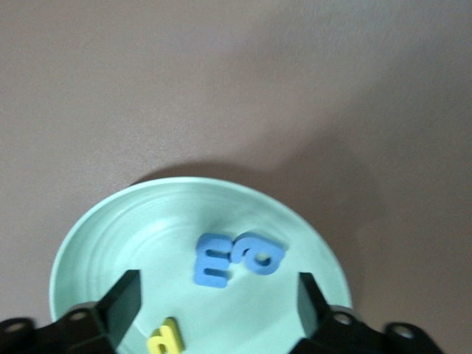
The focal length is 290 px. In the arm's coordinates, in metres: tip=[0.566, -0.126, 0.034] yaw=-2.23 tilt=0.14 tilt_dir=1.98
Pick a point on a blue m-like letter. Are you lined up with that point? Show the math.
Blue m-like letter: at (212, 259)
Where the gripper would land: (226, 261)
Gap right in the picture ~ -0.009 m
Gap up in the picture ~ 0.002 m
Picture right, in the arm's axes = (cos(yaw), sin(yaw)) = (cos(-2.23), sin(-2.23)) = (-0.612, -0.790)
Picture up, in the arm's axes = (-sin(yaw), cos(yaw)) = (0.790, -0.612)
Move = gap right * picture right + gap up * picture up = -0.009 * (-0.612, -0.790) + 0.002 * (0.790, -0.612) = (0.007, 0.006) m
Goal = tip + move = (0.566, -0.126) + (0.007, 0.006) = (0.573, -0.120) m
Distance to move = sqrt(0.007**2 + 0.006**2) = 0.009 m
Lined up (within 0.02 m)? 0.009 < 0.02, so yes
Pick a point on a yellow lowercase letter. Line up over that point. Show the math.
Yellow lowercase letter: at (166, 340)
Where the gripper would land: (226, 261)
Gap right in the picture ~ -0.047 m
Gap up in the picture ~ -0.065 m
Picture right, in the arm's axes = (cos(yaw), sin(yaw)) = (cos(-2.23), sin(-2.23)) = (-0.612, -0.790)
Picture up, in the arm's axes = (-sin(yaw), cos(yaw)) = (0.790, -0.612)
Move = gap right * picture right + gap up * picture up = -0.047 * (-0.612, -0.790) + (-0.065) * (0.790, -0.612) = (-0.023, 0.077) m
Goal = tip + move = (0.566, -0.126) + (-0.023, 0.077) = (0.543, -0.049) m
Distance to move = sqrt((-0.023)**2 + 0.077**2) = 0.080 m
Already lined up (within 0.02 m)? 0.080 >= 0.02, so no
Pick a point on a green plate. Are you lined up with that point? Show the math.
Green plate: at (111, 229)
Where the gripper would land: (226, 261)
Gap right in the picture ~ -0.078 m
Gap up in the picture ~ 0.023 m
Picture right, in the arm's axes = (cos(yaw), sin(yaw)) = (cos(-2.23), sin(-2.23)) = (-0.612, -0.790)
Picture up, in the arm's axes = (-sin(yaw), cos(yaw)) = (0.790, -0.612)
Move = gap right * picture right + gap up * picture up = -0.078 * (-0.612, -0.790) + 0.023 * (0.790, -0.612) = (0.066, 0.048) m
Goal = tip + move = (0.566, -0.126) + (0.066, 0.048) = (0.632, -0.078) m
Distance to move = sqrt(0.066**2 + 0.048**2) = 0.082 m
Lined up (within 0.02 m)? 0.082 >= 0.02, so no
